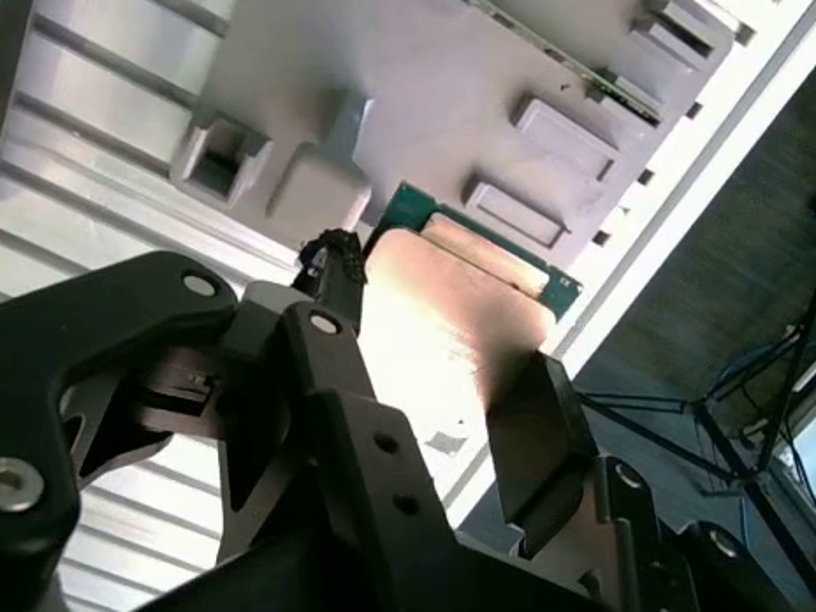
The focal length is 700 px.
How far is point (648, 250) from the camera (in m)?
0.395
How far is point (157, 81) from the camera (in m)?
0.350
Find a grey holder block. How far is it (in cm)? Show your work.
Pixel: (218, 162)
Opposite edges: (183, 142), (255, 180)
Apparent size = sqrt((255 - 183)**2 + (180 - 142)**2) = 81 px
Actual size ~ 3.7 cm
Depth = focal length * actual size / apparent size = 700 * 3.7 / 81 = 32.0 cm
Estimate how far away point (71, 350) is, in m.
0.084
